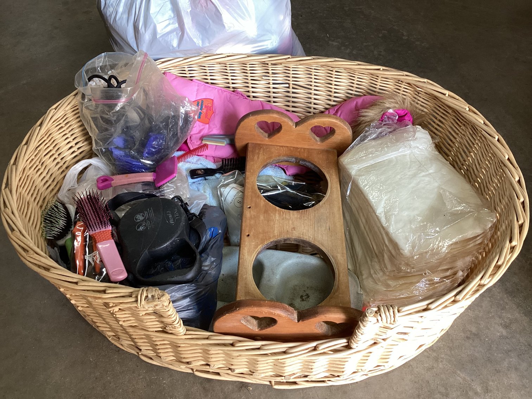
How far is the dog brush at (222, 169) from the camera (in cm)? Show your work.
Edge pixels: (189, 171), (245, 164)
Real size across the line of sight ≈ 13.8 cm
Size in pixels = √((245 - 189)² + (171 - 164)²) = 56 px
Focal length ≈ 480 px
Distance from the camera = focal length · real size / size in pixels = 480 · 13.8 / 56 = 118.3 cm
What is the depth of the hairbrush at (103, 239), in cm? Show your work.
Edge pixels: (86, 190), (121, 280)
Real size across the line of sight ≈ 18.3 cm
Size in pixels = √((121 - 86)² + (280 - 190)²) = 97 px
Distance from the camera = focal length · real size / size in pixels = 480 · 18.3 / 97 = 90.6 cm
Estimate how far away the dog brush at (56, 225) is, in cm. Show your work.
Edge pixels: (57, 199), (58, 245)
Real size across the line of sight ≈ 9.2 cm
Size in pixels = √((58 - 57)² + (245 - 199)²) = 46 px
Distance from the camera = focal length · real size / size in pixels = 480 · 9.2 / 46 = 96.0 cm
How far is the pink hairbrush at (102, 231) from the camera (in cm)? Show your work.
Edge pixels: (83, 192), (125, 278)
Real size across the line of sight ≈ 18.2 cm
Size in pixels = √((125 - 83)² + (278 - 192)²) = 96 px
Distance from the camera = focal length · real size / size in pixels = 480 · 18.2 / 96 = 91.0 cm
